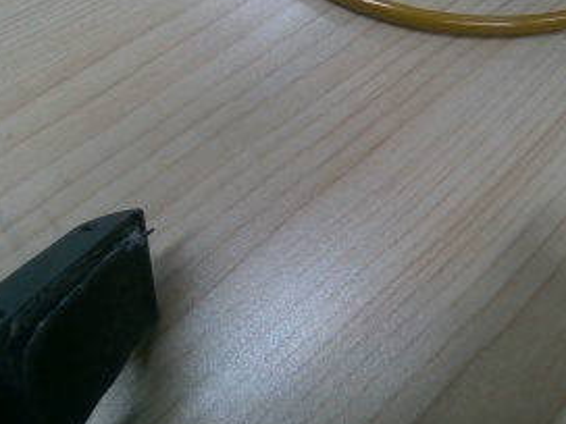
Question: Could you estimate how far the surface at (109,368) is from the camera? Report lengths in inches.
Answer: 3.1 in

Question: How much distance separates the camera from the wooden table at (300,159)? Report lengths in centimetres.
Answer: 11.6 cm

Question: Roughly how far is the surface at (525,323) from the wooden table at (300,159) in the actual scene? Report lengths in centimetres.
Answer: 6.5 cm

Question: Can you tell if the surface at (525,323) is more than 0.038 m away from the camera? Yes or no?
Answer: yes

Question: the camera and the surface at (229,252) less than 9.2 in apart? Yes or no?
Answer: yes

